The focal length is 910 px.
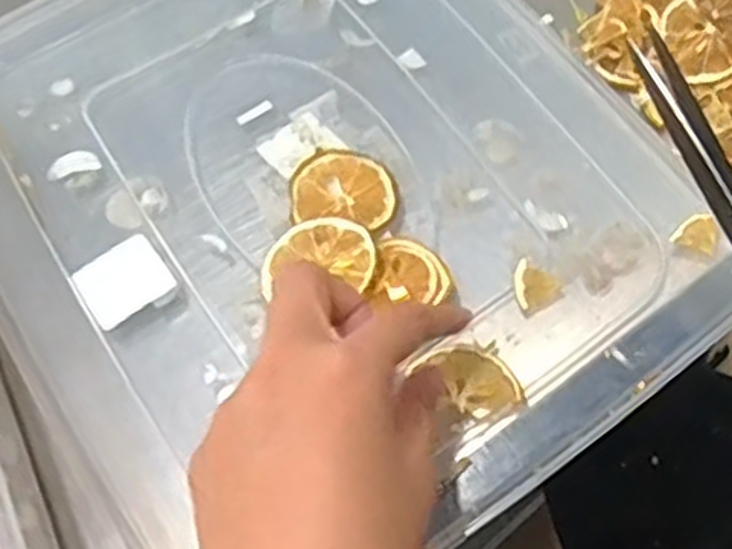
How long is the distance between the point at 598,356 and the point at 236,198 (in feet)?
0.60

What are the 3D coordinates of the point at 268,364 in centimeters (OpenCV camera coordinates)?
(-2.9, 2.9, 30.7)

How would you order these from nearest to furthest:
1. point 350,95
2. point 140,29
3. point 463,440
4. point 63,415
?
point 463,440, point 63,415, point 350,95, point 140,29

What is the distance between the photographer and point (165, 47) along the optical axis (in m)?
0.50

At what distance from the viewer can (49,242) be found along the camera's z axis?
1.476ft

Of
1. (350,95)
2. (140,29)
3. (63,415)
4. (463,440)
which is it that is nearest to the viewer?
(463,440)

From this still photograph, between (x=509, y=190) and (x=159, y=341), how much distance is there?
16.6 cm

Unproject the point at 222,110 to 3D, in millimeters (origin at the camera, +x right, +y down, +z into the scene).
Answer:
(-66, -80, 467)

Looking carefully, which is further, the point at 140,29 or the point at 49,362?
the point at 140,29

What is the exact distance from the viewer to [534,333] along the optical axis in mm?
388

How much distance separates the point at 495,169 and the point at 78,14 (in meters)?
0.24

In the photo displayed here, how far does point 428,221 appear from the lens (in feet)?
1.38

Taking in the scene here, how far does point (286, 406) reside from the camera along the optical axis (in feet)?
0.97

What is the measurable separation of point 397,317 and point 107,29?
272mm

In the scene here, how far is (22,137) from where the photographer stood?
1.577 ft

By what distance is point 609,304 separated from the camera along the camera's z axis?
1.268 feet

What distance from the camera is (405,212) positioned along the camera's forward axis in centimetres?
42.4

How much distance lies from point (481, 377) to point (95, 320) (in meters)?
0.17

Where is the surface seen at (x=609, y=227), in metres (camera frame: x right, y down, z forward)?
(0.111, -0.021, 0.402)

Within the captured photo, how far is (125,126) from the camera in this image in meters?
0.47

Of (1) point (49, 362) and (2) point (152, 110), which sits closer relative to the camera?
(1) point (49, 362)

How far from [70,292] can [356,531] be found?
21.2cm

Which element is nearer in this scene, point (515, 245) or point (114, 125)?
point (515, 245)
